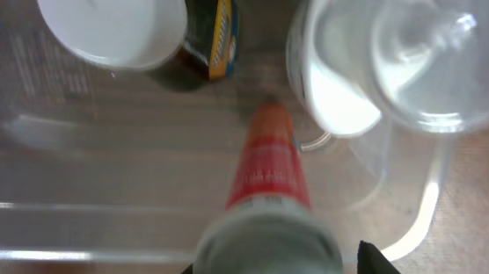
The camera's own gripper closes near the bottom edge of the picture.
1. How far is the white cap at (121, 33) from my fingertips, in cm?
8.0 cm, roughly.
